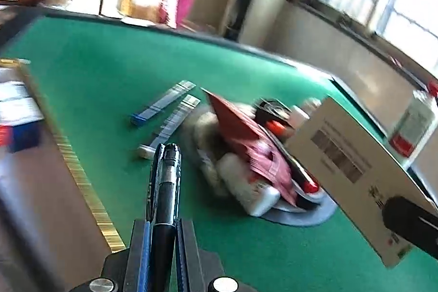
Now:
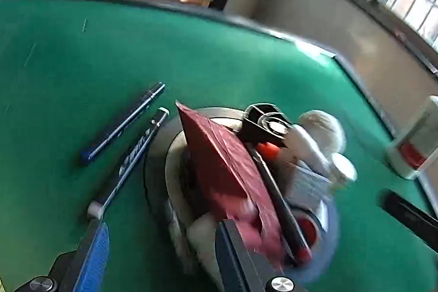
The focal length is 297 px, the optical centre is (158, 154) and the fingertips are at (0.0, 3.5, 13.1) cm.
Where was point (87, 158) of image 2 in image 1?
[137, 121]
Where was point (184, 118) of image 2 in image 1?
[210, 96]
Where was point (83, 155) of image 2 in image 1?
[134, 118]
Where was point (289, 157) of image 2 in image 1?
[292, 132]
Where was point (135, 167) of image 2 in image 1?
[174, 130]
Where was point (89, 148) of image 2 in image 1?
[138, 114]
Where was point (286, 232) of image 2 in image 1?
[294, 176]
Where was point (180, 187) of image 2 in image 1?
[208, 145]
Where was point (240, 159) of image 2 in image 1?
[254, 123]
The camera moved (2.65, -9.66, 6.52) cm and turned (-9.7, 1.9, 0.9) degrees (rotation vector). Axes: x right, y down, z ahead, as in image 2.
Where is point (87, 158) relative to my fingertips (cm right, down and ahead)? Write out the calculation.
Same point in image 1: (137, 121)
Lens distortion: small
Corrected for the turn = (137, 121) rotated by (9.7, -1.9, -0.9) degrees = (125, 69)
Disparity in y = 69 − 158 = -89 px
Pixels from centre = 69 − 154 = -85 px
Depth = (focal length × move down − pixels from centre × move ahead) ÷ disparity = (297 × (-9.66) − (-85) × 6.52) ÷ (-89) = (-2869.02 − (-554.2)) ÷ (-89) = -2314.82 ÷ (-89) = 26.0 cm
Right of the camera ≈ -6.4 cm
Down from the camera ≈ 0.3 cm
Offset = (right, down, depth) − fingertips = (-6.4, 0.3, 26.0) − (0.0, 3.5, 13.1) = (-6.4, -3.2, 12.9) cm
Would closing now pinch that exact spot? no
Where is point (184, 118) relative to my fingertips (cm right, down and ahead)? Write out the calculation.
Same point in image 1: (210, 96)
Lens distortion: small
Corrected for the turn = (210, 96) rotated by (9.7, -1.9, -0.9) degrees = (201, 41)
Disparity in y = 41 − 118 = -77 px
Pixels from centre = 41 − 154 = -113 px
Depth = (focal length × move down − pixels from centre × move ahead) ÷ disparity = (297 × (-9.66) − (-113) × 6.52) ÷ (-77) = (-2869.02 − (-736.76)) ÷ (-77) = -2132.26 ÷ (-77) = 27.7 cm
Right of the camera = (x − centre x) × depth ÷ focal length = (184 − 158) × 27.7 ÷ 297 = 2.4 cm
Down from the camera = (y − centre y) × depth ÷ focal length = (118 − 154) × 27.7 ÷ 297 = -3.4 cm
Offset = (right, down, depth) − fingertips = (2.4, -3.4, 27.7) − (0.0, 3.5, 13.1) = (2.4, -6.9, 14.6) cm
Would closing now pinch that exact spot? no
